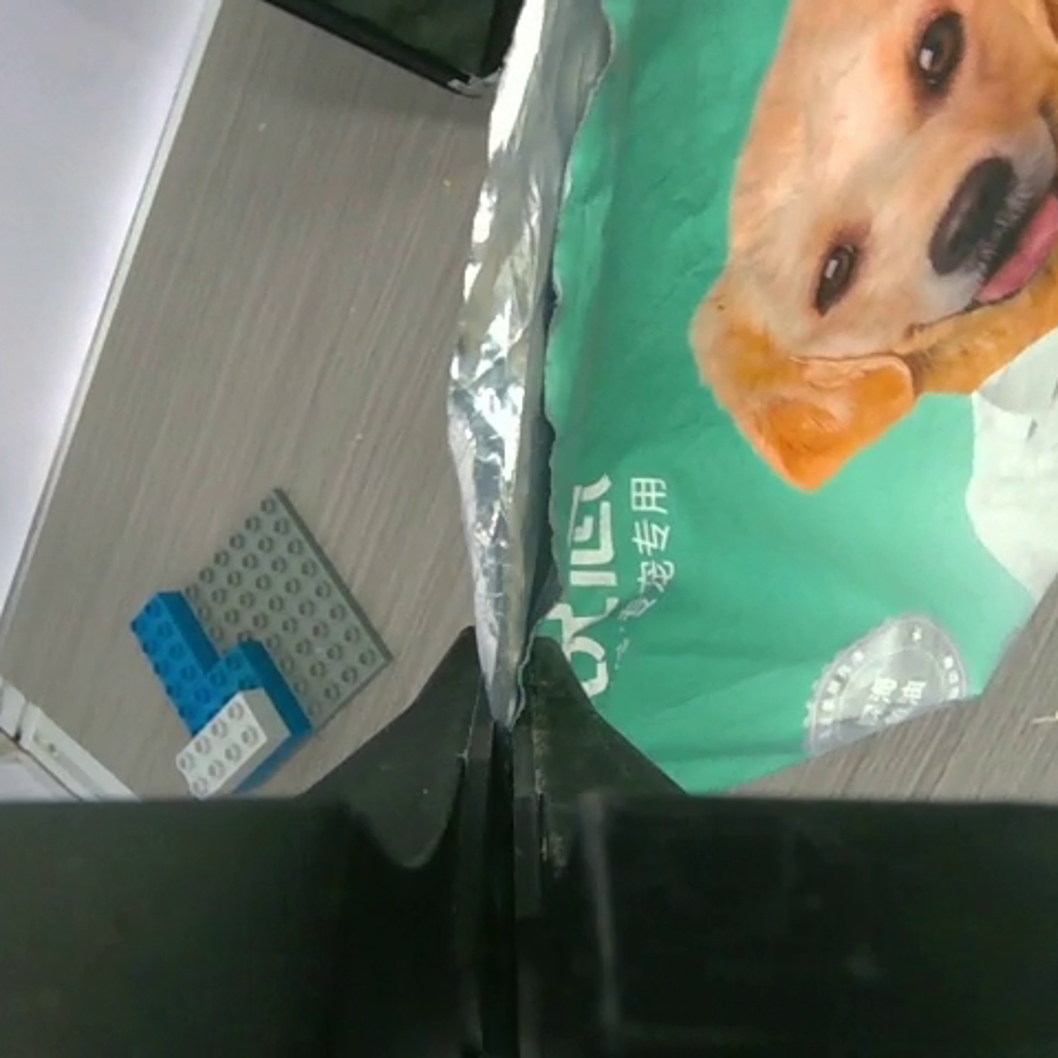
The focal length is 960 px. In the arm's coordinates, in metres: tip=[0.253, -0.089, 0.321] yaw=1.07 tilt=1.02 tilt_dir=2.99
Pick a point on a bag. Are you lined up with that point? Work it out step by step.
Bag: at (845, 276)
Going straight down, the gripper lands at: (855, 606)
Offset right in the picture ≈ 0.046 m
Offset up in the picture ≈ 0.066 m
Picture right, in the arm's axes = (cos(yaw), sin(yaw)) = (cos(1.07), sin(1.07)) = (0.480, 0.877)
Picture up, in the arm's axes = (-sin(yaw), cos(yaw)) = (-0.877, 0.480)
Move = offset right × picture right + offset up × picture up = 0.046 × (0.480, 0.877) + 0.066 × (-0.877, 0.480) = (-0.036, 0.072) m
New position = tip + move = (0.253, -0.089) + (-0.036, 0.072) = (0.217, -0.017) m
Length of the move = √((-0.036)² + 0.072²) = 0.080 m
Lined up (within 0.02 m)? 0.080 ≥ 0.02, so no
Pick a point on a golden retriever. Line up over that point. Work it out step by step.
Golden retriever: at (929, 159)
Going straight down, the gripper lands at: (855, 606)
Offset right in the picture ≈ 0.059 m
Offset up in the picture ≈ 0.087 m
Picture right, in the arm's axes = (cos(yaw), sin(yaw)) = (cos(1.07), sin(1.07)) = (0.480, 0.877)
Picture up, in the arm's axes = (-sin(yaw), cos(yaw)) = (-0.877, 0.480)
Move = offset right × picture right + offset up × picture up = 0.059 × (0.480, 0.877) + 0.087 × (-0.877, 0.480) = (-0.048, 0.094) m
New position = tip + move = (0.253, -0.089) + (-0.048, 0.094) = (0.205, 0.005) m
Length of the move = √((-0.048)² + 0.094²) = 0.106 m
Already lined up (within 0.02 m)? 0.106 ≥ 0.02, so no
